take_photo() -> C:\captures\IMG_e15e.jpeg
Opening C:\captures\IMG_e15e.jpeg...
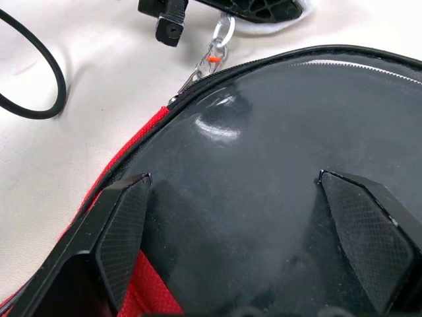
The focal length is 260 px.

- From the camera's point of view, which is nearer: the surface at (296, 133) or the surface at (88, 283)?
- the surface at (88, 283)
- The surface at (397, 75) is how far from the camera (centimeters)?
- 13.1 cm
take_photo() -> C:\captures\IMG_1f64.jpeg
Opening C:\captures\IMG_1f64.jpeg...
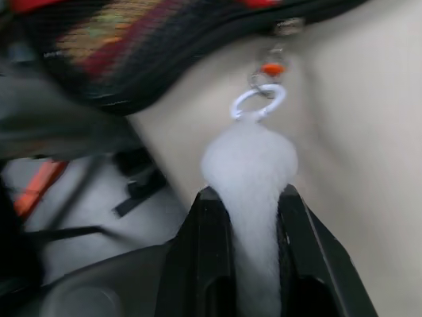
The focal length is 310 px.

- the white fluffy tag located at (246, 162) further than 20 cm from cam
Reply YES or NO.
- NO
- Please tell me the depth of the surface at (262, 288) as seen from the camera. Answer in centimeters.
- 6.6 cm
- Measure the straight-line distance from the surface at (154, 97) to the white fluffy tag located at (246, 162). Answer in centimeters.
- 11.1 cm
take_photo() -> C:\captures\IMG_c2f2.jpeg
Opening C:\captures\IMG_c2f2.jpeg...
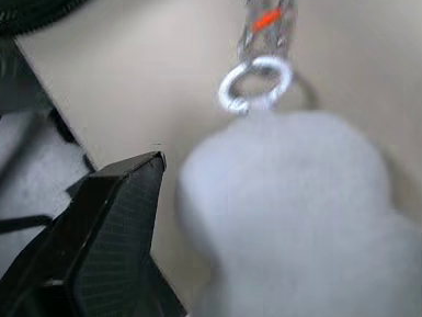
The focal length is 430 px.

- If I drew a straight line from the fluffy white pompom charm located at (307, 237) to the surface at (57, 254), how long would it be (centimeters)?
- 4.7 cm
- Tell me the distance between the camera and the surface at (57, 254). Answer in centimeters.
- 6.7 cm
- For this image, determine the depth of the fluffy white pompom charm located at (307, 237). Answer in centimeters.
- 8.9 cm
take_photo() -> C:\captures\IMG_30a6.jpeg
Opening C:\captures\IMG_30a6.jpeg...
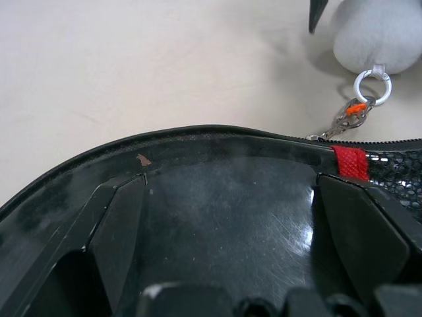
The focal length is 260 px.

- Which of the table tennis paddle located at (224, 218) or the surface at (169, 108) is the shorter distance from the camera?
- the table tennis paddle located at (224, 218)
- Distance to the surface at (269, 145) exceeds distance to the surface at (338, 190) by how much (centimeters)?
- 2.1 cm
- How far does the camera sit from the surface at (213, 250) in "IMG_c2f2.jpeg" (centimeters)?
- 9.4 cm
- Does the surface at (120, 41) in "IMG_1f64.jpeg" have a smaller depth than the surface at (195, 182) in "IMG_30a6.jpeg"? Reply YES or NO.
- NO
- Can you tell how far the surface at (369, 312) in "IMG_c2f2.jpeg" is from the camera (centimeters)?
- 8.7 cm
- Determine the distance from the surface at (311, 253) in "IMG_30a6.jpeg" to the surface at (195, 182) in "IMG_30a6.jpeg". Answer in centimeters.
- 5.0 cm
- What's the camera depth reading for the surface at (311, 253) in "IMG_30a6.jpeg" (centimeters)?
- 9.1 cm
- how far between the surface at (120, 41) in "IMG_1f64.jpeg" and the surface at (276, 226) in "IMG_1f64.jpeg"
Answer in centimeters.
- 14.3 cm
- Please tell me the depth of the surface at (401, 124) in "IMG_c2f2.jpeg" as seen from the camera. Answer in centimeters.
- 12.5 cm
